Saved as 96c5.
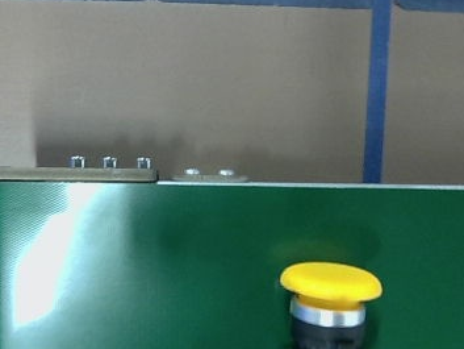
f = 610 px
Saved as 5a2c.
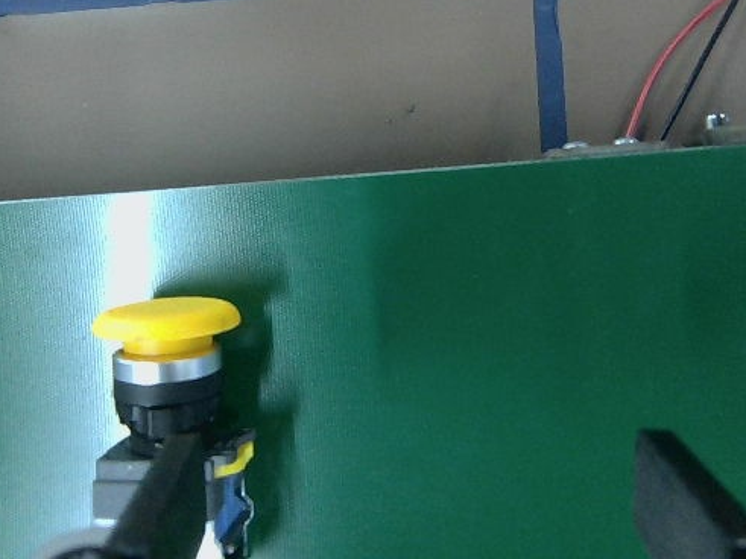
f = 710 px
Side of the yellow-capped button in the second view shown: left.
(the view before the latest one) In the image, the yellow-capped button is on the right.
